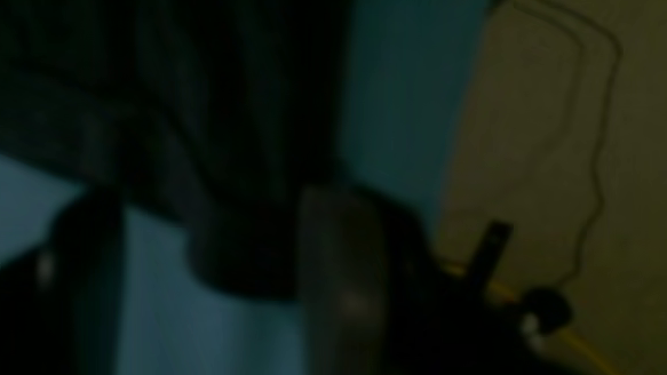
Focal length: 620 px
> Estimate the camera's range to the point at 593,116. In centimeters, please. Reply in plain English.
The camera sees the point at 593,116 at a depth of 86.8 centimeters.
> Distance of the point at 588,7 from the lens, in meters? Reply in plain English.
The point at 588,7 is at a depth of 0.812 meters.
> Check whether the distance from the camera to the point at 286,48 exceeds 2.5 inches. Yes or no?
Yes
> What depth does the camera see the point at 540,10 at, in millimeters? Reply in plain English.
In this image, the depth of the point at 540,10 is roughly 833 millimeters.
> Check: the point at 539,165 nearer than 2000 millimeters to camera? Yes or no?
Yes
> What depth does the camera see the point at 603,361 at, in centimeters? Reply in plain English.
In camera coordinates, the point at 603,361 has a depth of 102.5 centimeters.
